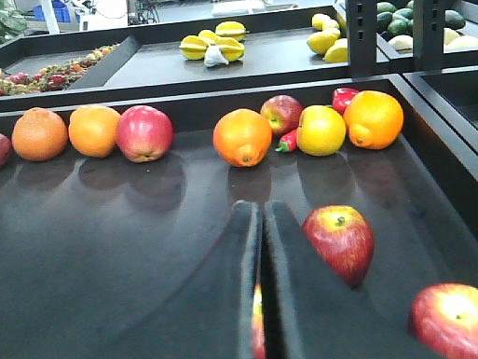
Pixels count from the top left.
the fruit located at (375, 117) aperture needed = 9 cm
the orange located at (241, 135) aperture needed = 9 cm
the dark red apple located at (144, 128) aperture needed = 9 cm
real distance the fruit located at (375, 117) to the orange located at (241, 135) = 21 cm
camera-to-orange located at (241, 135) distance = 71 cm
